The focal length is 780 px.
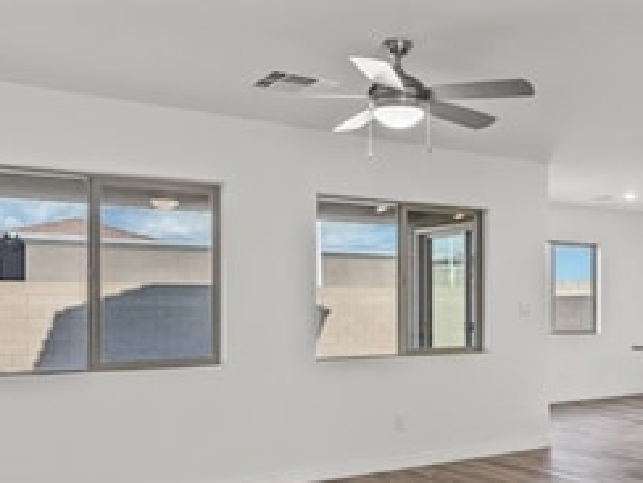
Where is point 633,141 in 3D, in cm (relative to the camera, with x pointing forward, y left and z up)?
(580, -246, 80)

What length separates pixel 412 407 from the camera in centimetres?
614

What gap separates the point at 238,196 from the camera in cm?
565

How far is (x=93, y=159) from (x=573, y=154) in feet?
12.1

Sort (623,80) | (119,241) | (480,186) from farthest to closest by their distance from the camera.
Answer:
(480,186), (119,241), (623,80)

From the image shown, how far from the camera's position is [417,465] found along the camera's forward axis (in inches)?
238

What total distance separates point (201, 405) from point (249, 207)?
54.6 inches

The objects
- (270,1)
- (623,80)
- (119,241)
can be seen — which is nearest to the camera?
(270,1)

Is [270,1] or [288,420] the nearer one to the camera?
[270,1]

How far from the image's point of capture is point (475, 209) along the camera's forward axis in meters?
6.58

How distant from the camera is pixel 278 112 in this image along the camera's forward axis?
5444 millimetres

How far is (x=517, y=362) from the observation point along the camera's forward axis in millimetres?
6633

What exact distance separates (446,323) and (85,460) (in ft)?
9.55

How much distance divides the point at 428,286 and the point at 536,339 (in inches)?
45.7

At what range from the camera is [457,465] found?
603 centimetres

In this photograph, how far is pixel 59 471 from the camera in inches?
200

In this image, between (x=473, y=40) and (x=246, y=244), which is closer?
(x=473, y=40)

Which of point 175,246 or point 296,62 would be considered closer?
point 296,62

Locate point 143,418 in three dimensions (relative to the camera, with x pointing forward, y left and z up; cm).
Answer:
(530, 109, -115)

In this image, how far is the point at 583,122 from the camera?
529 cm

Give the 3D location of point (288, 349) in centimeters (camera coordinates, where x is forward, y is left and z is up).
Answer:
(573, 20, -79)

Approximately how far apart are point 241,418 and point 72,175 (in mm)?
1892

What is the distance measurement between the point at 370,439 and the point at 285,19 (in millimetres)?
3421
